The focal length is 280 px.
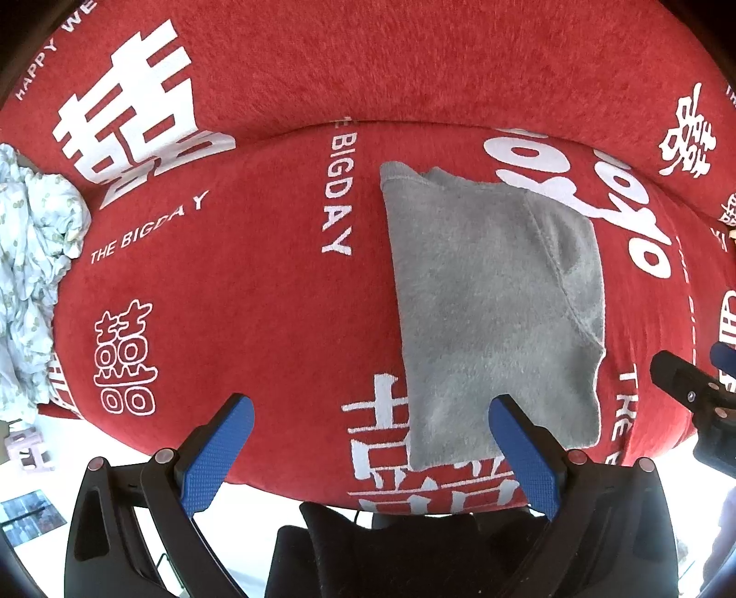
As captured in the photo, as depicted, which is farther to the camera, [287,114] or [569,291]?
[287,114]

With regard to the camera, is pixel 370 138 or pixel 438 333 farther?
pixel 370 138

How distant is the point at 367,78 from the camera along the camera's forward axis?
252 mm

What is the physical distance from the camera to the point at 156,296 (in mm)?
333

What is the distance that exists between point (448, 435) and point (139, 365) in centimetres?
43.1

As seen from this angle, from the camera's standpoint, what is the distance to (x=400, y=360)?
289 mm

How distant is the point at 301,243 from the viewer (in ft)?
1.077

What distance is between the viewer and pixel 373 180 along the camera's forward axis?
0.335 meters

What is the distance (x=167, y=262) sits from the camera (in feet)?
1.111

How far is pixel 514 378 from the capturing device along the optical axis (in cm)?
22.9

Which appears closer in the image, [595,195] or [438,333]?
[438,333]

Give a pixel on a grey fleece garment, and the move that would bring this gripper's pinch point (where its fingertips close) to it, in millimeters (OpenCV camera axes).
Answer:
(487, 303), offset (105, -44, 107)

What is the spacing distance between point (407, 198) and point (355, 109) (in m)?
0.176

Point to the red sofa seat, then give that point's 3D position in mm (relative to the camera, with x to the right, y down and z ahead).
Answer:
(257,313), at (-134, 0, 321)

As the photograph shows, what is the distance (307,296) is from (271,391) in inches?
4.69

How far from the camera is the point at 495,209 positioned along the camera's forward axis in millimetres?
265

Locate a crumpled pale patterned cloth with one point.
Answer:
(31, 276)

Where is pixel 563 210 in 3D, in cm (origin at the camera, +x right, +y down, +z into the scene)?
(22.8, -12.2, 26.0)

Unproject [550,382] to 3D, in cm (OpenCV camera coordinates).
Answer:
(17.5, 6.7, 22.9)

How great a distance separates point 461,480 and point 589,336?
0.217 meters
